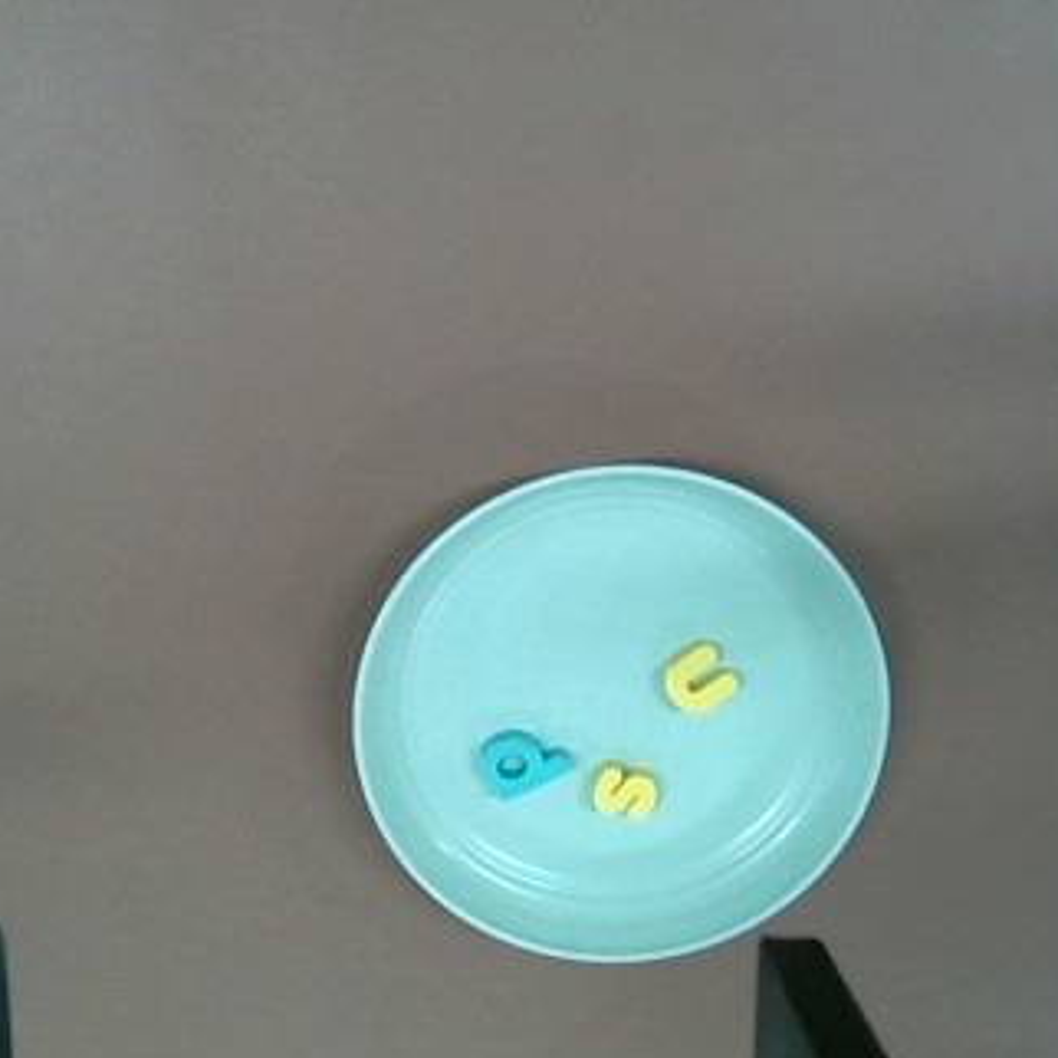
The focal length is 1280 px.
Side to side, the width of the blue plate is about 7.7 inches.
